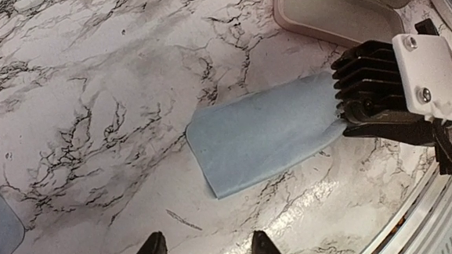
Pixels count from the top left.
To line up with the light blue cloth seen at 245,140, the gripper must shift right.
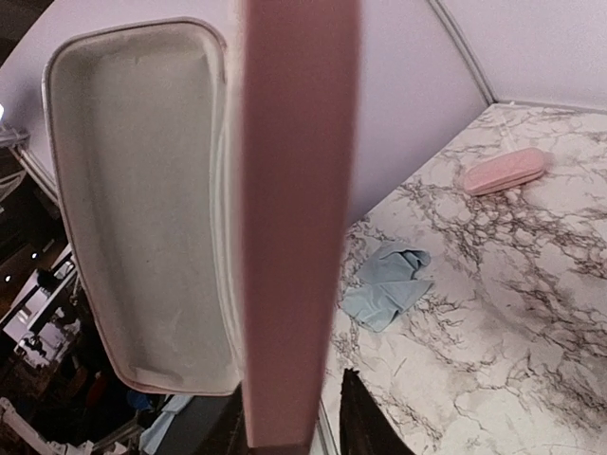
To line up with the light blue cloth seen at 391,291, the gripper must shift right.
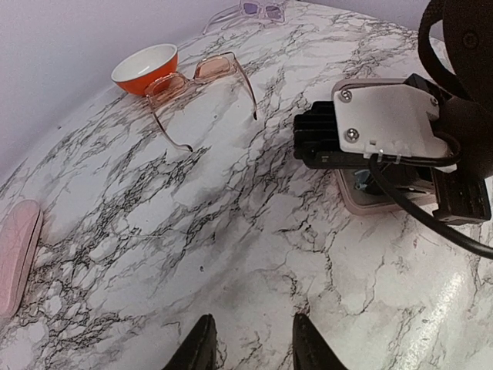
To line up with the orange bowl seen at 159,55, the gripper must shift left.
